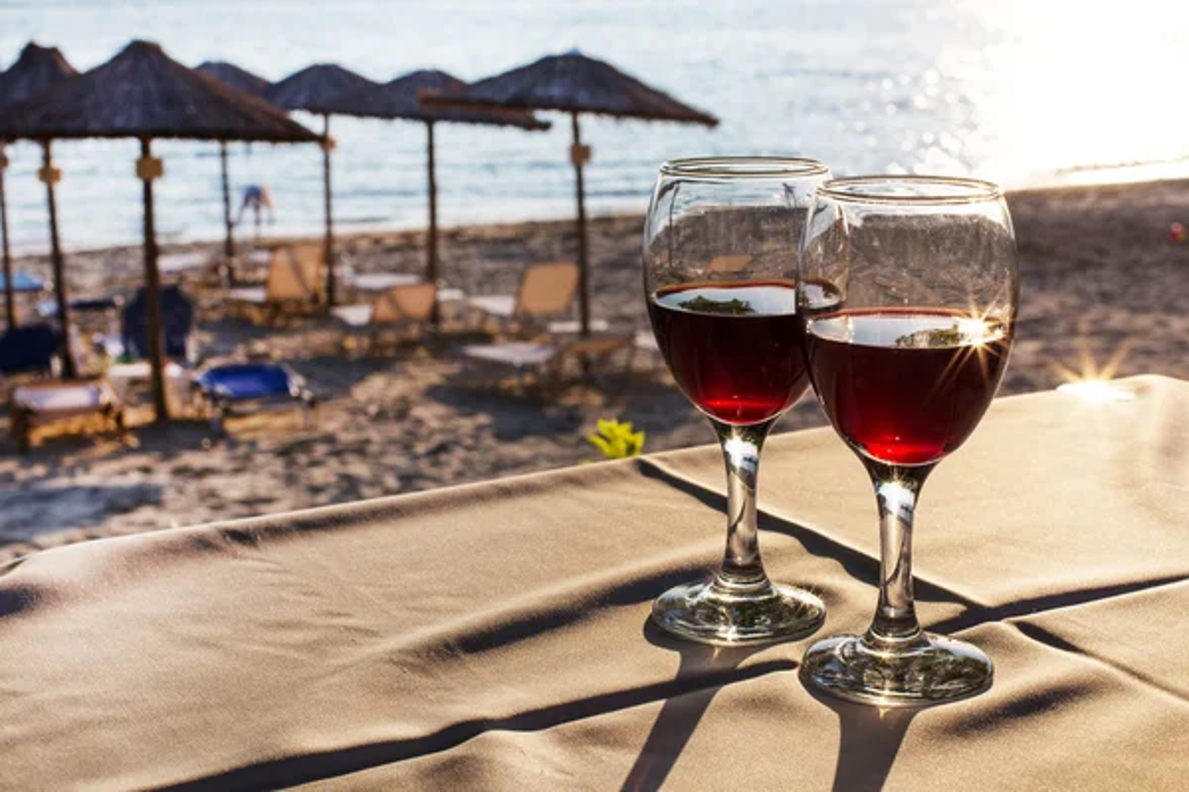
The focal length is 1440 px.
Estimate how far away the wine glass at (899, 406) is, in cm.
101.2
